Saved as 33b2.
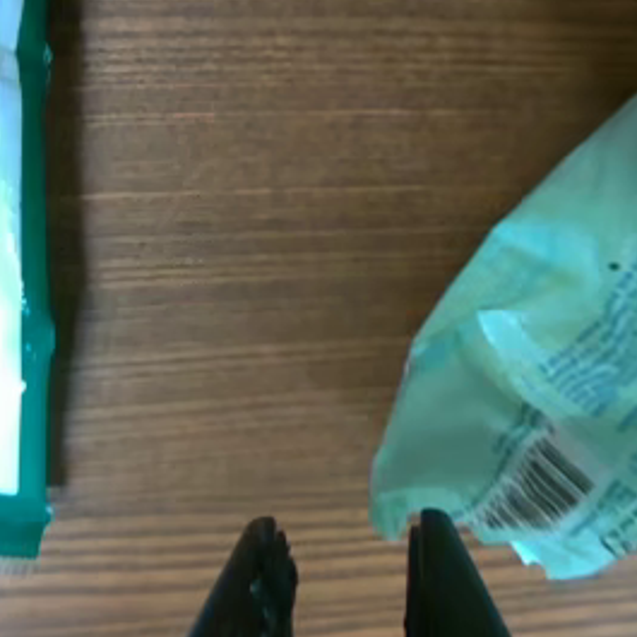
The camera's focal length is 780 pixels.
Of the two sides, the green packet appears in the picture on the right.
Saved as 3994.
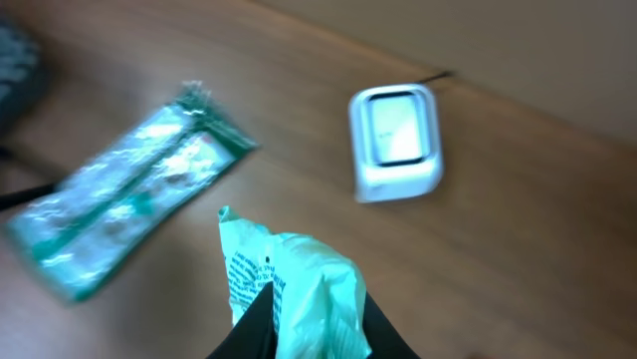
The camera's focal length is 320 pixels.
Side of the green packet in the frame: left.
